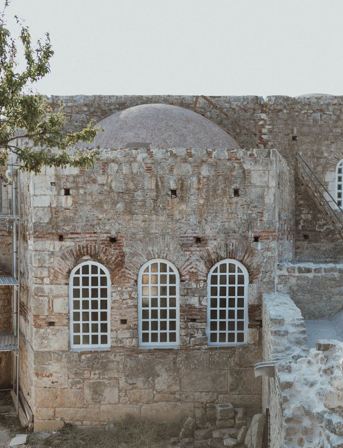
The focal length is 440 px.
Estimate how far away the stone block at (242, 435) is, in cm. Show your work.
Endpoints: (244, 425), (238, 443)
Physical size ≈ 38.3 cm
Size in pixels = √((244 − 238)² + (443 − 425)²) = 19 px
Depth = focal length × physical size / size in pixels = 440 × 38.3 / 19 = 886.9 cm
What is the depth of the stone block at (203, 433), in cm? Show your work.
Endpoints: (193, 435), (211, 433)
Physical size ≈ 37.6 cm
Size in pixels = √((211 − 193)² + (435 − 433)²) = 18 px
Depth = focal length × physical size / size in pixels = 440 × 37.6 / 18 = 919.1 cm
